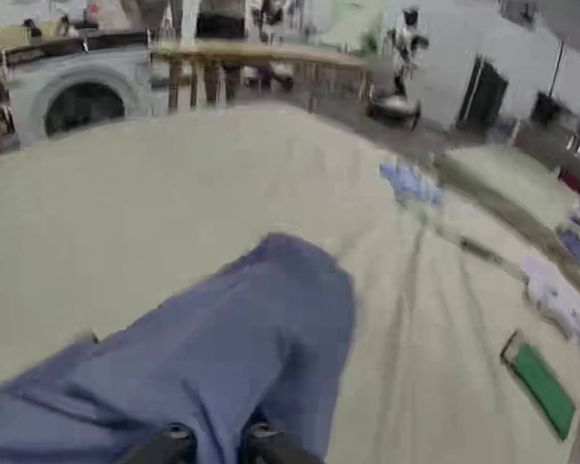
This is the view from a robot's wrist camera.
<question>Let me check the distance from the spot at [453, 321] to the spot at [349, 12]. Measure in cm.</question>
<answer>542.1</answer>
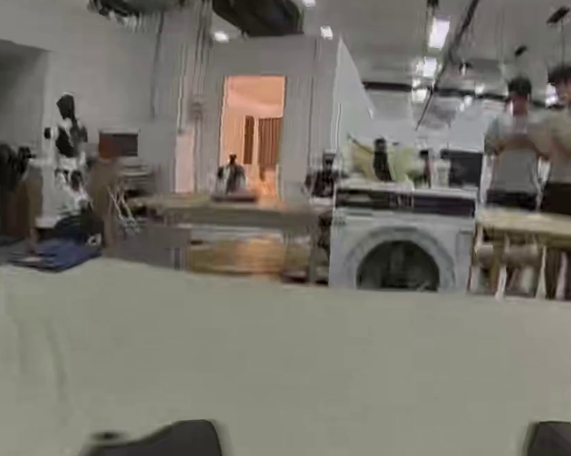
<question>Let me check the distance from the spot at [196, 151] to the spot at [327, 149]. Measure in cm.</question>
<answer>230.9</answer>
